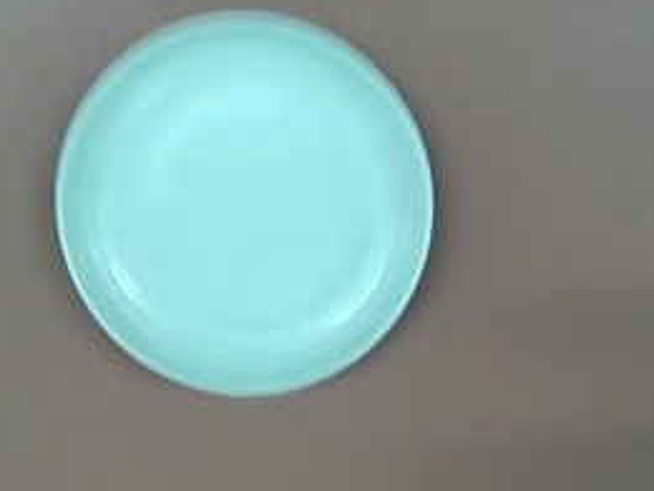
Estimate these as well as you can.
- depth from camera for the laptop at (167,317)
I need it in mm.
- I don't see the laptop anywhere in the frame.
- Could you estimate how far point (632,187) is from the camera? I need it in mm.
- approximately 541 mm
